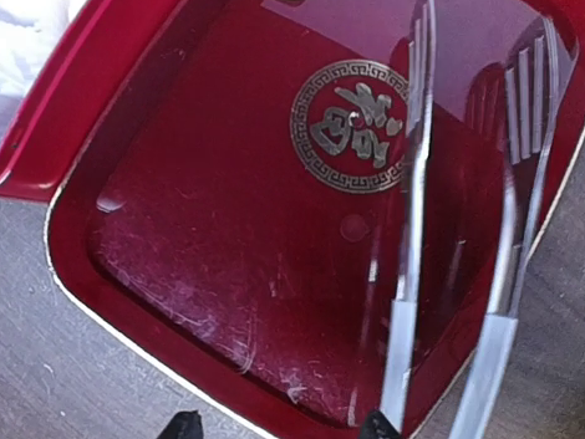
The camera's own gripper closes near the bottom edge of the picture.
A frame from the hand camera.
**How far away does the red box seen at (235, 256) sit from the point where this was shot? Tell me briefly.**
The red box seen at (235, 256) sits about 16.5 cm away.

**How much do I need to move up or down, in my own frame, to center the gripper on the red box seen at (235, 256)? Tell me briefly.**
Shift 0.2 cm up to line up.

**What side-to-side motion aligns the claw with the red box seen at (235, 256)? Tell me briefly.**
Approximately 1.6 cm to the left.

